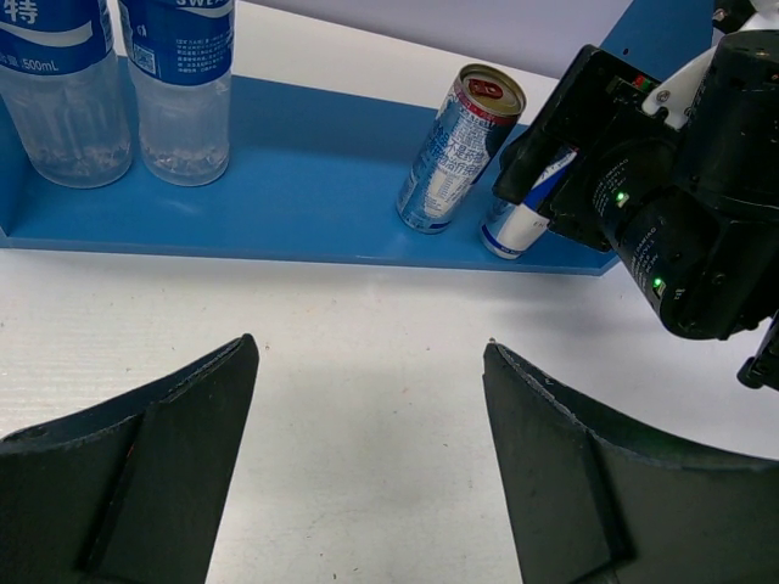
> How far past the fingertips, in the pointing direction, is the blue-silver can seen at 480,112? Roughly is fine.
Projected onto the approach axis, the distance from the fingertips to the blue-silver can seen at 480,112 comes to 8 inches.
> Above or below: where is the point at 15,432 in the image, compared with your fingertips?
In the image, the point at 15,432 is below the fingertips.
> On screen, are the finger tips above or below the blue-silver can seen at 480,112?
The finger tips appear below the blue-silver can seen at 480,112 in the picture.
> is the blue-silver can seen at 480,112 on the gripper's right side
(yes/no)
Yes
